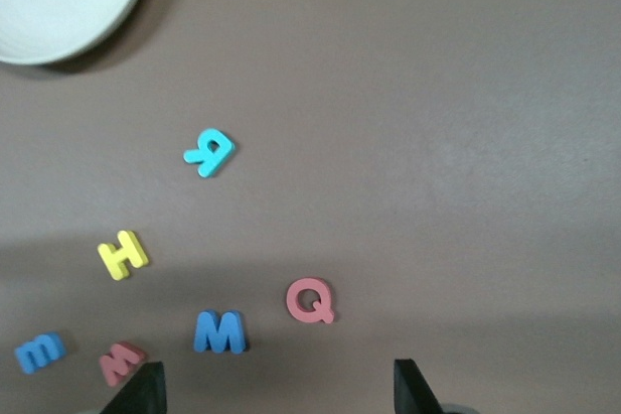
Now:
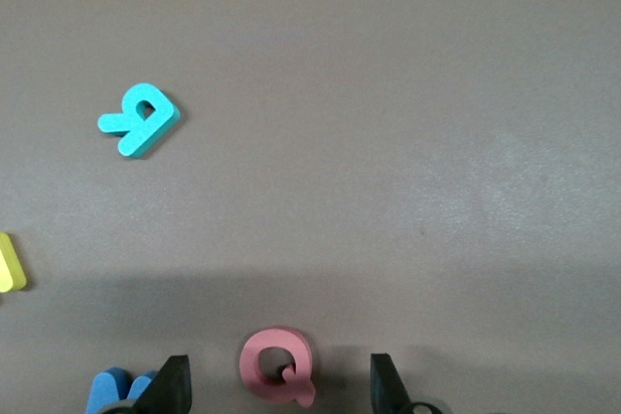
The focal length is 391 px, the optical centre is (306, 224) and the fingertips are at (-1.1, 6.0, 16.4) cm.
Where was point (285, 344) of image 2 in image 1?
[314, 287]
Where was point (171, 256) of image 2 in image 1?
[237, 238]
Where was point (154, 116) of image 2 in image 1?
[219, 150]
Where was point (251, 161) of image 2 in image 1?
[283, 174]
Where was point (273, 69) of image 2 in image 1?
[293, 112]
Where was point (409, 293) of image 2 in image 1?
[389, 251]
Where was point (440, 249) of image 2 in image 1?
[407, 222]
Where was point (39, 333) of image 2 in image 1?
[160, 292]
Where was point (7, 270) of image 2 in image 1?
[137, 254]
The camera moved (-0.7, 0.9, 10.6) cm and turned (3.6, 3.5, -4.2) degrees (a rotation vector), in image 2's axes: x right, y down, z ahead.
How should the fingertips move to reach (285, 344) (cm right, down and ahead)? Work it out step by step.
Same point in image 1: (314, 287)
Lens distortion: small
Corrected for the turn = (314, 287) rotated by (-3.6, -3.5, 4.2) degrees = (284, 312)
Shift in y = 312 - 344 = -32 px
Pixels from centre = 312 - 224 = 88 px
Depth = (focal length * move down - pixels from centre * move ahead) / shift = (391 * 0.9 - 88 * 10.6) / (-32) = (351.9 - 932.8) / (-32) = -580.9 / (-32) = 18.2 cm
Right of the camera = (x - centre x) * depth / focal length = (285 - 306) * 18.2 / 391 = -1.0 cm
Down from the camera = (y - centre y) * depth / focal length = (344 - 224) * 18.2 / 391 = 5.6 cm
Offset = (right, down, depth) - fingertips = (-1.0, 5.6, 18.2) - (-1.1, 6.0, 16.4) = (0.1, -0.4, 1.8) cm
Between the fingers? no
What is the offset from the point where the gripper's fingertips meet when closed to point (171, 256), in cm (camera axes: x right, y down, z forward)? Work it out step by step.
Same point in image 1: (237, 238)
Lens distortion: small
Corrected for the turn = (237, 238) rotated by (-3.6, -3.5, 4.2) degrees = (210, 257)
Shift in x = 210 - 171 = 39 px
Pixels from centre = 210 - 306 = -96 px
Depth = (focal length * move right - pixels from centre * move ahead) / shift = (391 * (-0.7) - (-96) * 10.6) / 39 = (-273.7 - (-1017.6)) / 39 = 743.9 / 39 = 19.1 cm
Right of the camera = (x - centre x) * depth / focal length = (171 - 306) * 19.1 / 391 = -6.6 cm
Down from the camera = (y - centre y) * depth / focal length = (256 - 224) * 19.1 / 391 = 1.6 cm
Offset = (right, down, depth) - fingertips = (-6.6, 1.6, 19.1) - (-1.1, 6.0, 16.4) = (-5.5, -4.4, 2.7) cm
Between the fingers? no
